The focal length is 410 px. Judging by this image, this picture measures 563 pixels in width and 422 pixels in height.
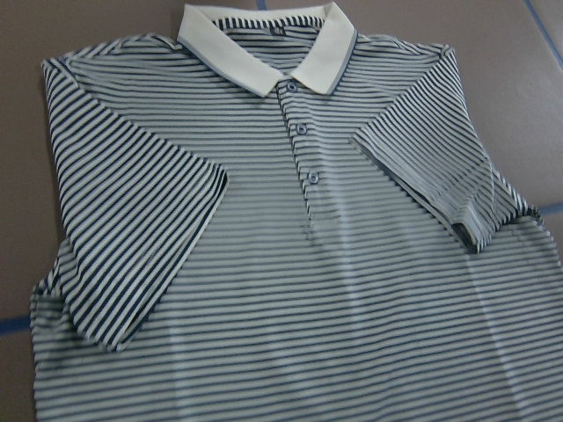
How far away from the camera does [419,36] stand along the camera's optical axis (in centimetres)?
48.5

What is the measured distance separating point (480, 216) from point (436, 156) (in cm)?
7.3

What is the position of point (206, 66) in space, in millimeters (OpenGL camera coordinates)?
(-72, 140, -390)

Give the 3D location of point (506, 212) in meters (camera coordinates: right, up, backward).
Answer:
(0.227, 0.001, -0.413)

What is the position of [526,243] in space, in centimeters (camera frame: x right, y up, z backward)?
(24.3, -3.0, -40.6)

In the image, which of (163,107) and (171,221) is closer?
(171,221)

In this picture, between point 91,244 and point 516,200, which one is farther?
point 516,200

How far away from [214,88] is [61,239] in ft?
0.624

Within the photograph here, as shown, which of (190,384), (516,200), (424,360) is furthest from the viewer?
(516,200)

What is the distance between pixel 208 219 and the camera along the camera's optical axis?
1.086 ft

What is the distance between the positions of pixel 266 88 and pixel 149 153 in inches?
5.07

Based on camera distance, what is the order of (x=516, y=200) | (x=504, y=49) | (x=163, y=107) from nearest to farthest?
1. (x=163, y=107)
2. (x=516, y=200)
3. (x=504, y=49)

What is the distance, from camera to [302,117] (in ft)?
1.279

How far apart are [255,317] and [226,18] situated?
0.950 feet

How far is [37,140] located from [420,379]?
14.06 inches

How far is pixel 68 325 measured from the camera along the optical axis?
280 millimetres

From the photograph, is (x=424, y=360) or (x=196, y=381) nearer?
(x=196, y=381)

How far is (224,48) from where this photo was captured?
39.3cm

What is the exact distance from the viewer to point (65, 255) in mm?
296

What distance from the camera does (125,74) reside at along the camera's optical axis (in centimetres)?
36.5

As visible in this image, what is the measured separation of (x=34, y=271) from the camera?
0.288 m

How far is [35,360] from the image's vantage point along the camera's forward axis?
268 mm

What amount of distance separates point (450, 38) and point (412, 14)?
0.056 metres
